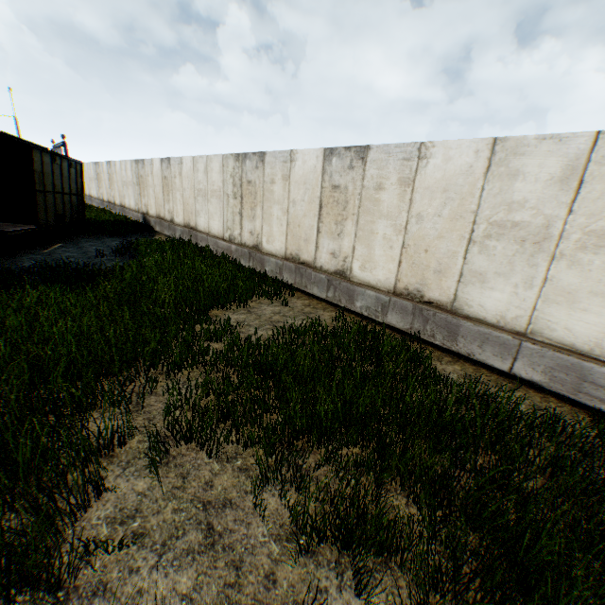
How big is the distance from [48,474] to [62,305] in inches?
152

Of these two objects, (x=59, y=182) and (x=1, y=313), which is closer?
(x=1, y=313)

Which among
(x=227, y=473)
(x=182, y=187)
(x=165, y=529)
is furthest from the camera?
(x=182, y=187)

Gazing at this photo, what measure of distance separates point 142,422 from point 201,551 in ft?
5.78

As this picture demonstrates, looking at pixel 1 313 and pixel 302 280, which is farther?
pixel 302 280

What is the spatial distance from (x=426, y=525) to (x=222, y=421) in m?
2.34

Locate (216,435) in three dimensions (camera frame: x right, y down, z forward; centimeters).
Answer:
(-100, 156, 355)

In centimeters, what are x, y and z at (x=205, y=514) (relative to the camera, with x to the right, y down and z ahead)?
(-86, 188, 268)

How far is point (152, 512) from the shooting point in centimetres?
266

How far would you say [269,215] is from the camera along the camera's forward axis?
9.18m

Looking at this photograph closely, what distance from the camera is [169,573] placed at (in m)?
2.26

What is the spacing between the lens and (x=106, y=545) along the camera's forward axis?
2395mm

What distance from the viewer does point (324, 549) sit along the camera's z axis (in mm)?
2494

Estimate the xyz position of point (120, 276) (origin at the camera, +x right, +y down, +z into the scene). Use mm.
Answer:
(-4730, -676, 7863)

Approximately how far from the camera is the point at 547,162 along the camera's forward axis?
170 inches

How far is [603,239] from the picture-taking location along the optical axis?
404 centimetres

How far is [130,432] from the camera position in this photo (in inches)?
137

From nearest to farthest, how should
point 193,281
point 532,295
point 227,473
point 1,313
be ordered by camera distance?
point 227,473 < point 532,295 < point 1,313 < point 193,281

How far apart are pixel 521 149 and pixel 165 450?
20.4 ft

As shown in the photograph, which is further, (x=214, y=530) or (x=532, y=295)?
(x=532, y=295)

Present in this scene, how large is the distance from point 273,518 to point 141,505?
1.19 meters

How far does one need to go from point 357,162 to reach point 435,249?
2.60 meters

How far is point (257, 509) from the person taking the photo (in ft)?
9.05
